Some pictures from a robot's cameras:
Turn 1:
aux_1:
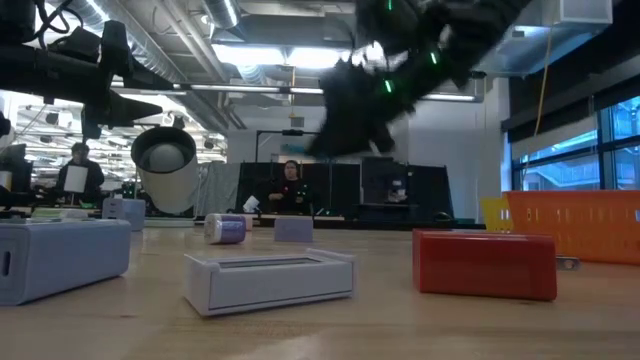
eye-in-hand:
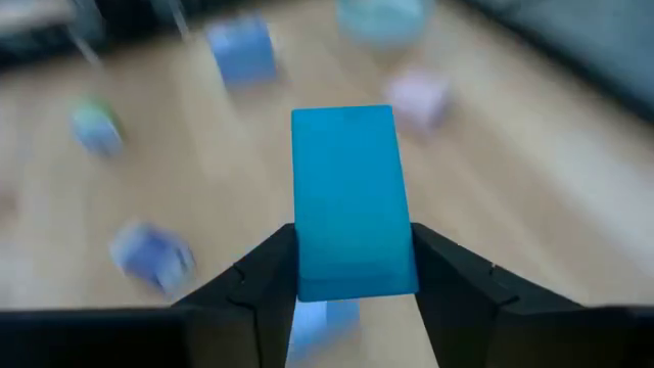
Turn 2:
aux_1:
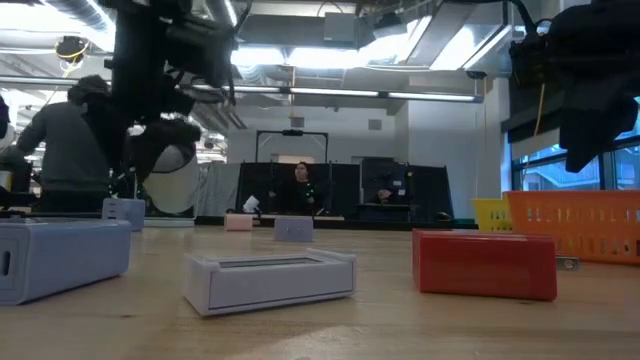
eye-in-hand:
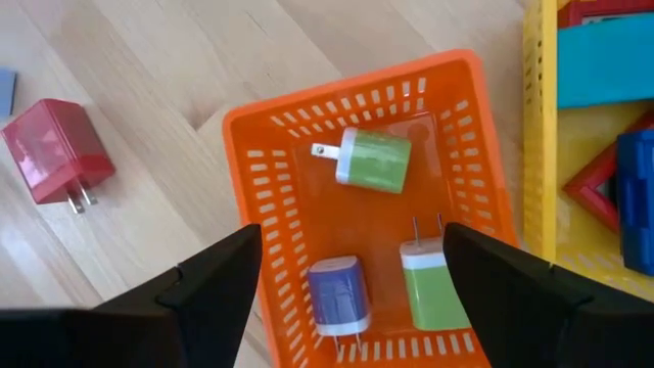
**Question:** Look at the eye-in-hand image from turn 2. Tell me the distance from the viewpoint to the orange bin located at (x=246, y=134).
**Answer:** About 16.1 centimetres

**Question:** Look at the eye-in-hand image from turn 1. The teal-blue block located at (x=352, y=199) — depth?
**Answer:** About 9.8 centimetres

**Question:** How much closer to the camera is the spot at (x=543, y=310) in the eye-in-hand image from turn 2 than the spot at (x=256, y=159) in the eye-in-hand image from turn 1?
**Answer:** 22.1 centimetres

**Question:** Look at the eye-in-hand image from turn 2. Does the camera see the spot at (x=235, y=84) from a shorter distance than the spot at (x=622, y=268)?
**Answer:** Nope

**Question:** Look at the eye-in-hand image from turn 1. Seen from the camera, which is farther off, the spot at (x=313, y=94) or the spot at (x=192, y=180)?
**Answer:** The spot at (x=313, y=94)

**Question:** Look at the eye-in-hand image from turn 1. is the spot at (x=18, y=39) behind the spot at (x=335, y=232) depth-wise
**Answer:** Yep

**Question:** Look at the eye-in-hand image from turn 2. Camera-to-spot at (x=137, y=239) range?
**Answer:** About 23.5 centimetres

